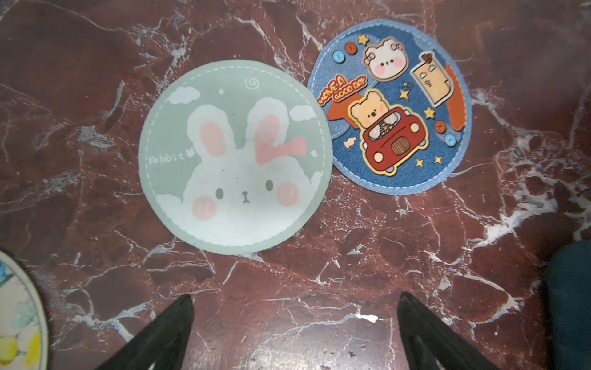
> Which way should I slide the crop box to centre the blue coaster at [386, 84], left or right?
right
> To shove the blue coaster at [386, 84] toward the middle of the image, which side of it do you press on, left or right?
right
